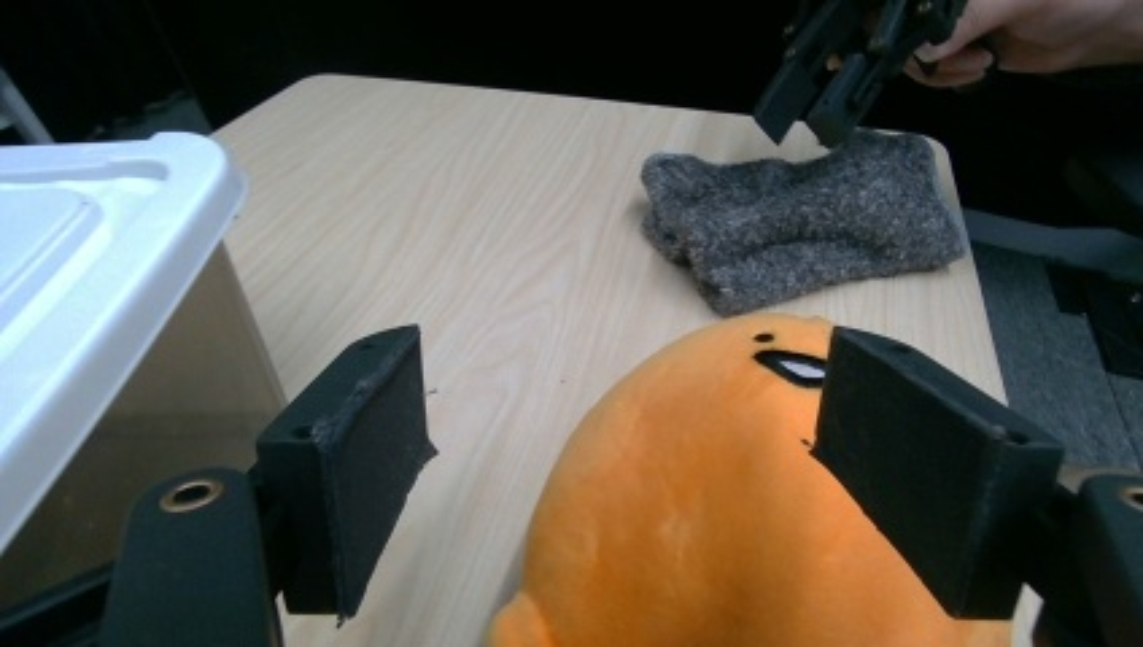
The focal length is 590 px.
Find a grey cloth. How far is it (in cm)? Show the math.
Position in the image: (780, 227)
Opposite edges: (649, 239), (944, 205)
Size in pixels = √((944 - 649)² + (239 - 205)²) = 297 px
Physical size ≈ 16.8 cm
Depth = focal length × physical size / size in pixels = 590 × 16.8 / 297 = 33.4 cm
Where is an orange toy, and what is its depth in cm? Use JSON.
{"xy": [704, 545], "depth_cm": 13.1}
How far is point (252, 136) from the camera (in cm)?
51.0
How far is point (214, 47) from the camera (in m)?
1.31
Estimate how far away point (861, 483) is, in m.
0.09
